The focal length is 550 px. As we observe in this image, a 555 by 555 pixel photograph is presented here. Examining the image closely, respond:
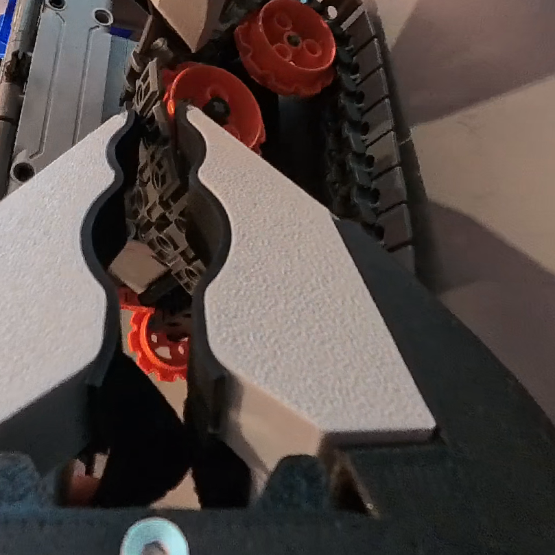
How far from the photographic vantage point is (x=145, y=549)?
0.056m

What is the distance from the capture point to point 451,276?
16.7 cm

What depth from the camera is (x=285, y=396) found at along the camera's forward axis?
72 mm

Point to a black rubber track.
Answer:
(363, 141)

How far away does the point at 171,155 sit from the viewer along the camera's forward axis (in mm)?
131

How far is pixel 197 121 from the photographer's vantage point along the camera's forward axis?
0.119 metres
